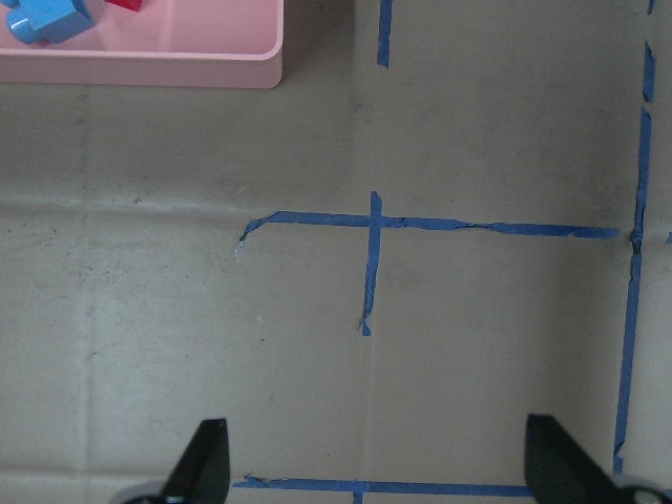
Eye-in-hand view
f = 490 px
Is the blue block at 55,21 inside 800 mm of the manipulator's finger tips? Yes or no? yes
